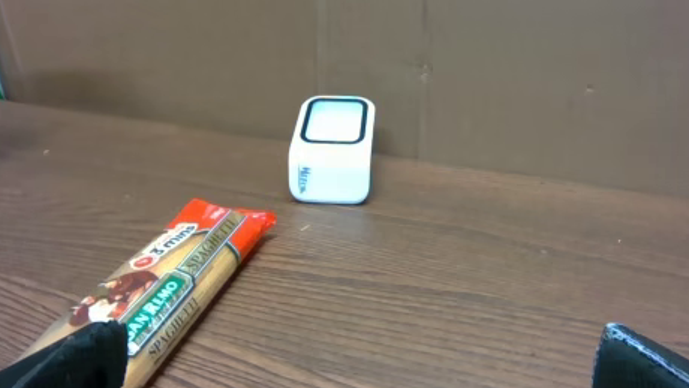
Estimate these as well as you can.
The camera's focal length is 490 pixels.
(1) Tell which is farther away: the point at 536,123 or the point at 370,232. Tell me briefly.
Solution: My answer is the point at 536,123.
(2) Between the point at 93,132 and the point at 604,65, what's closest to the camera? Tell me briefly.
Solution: The point at 604,65 is closest.
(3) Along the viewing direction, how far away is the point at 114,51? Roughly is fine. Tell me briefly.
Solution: Its depth is about 793 mm.
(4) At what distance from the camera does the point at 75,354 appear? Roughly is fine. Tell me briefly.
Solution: Roughly 82 mm from the viewpoint.
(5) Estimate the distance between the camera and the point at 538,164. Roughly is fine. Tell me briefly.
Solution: I'd estimate 599 mm.
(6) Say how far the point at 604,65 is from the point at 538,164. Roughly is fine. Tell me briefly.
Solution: Roughly 138 mm.
